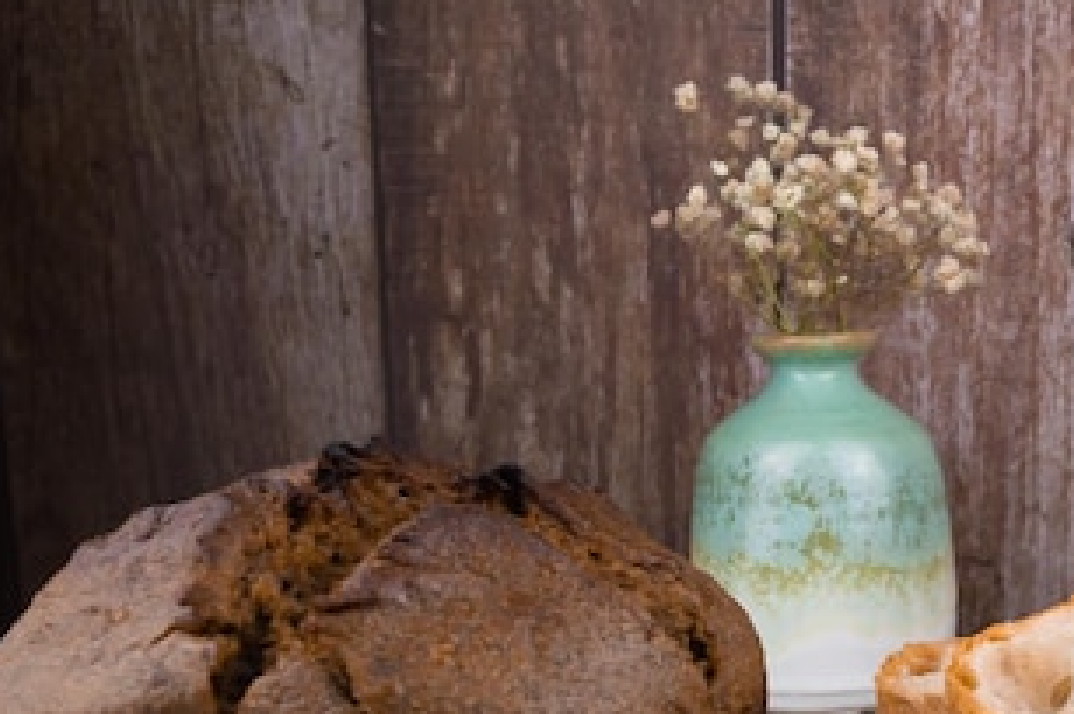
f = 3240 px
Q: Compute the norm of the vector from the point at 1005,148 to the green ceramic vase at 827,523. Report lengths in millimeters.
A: 201 mm
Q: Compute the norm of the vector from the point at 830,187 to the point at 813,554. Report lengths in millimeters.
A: 105 mm
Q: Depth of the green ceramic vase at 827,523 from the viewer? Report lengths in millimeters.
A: 911 mm
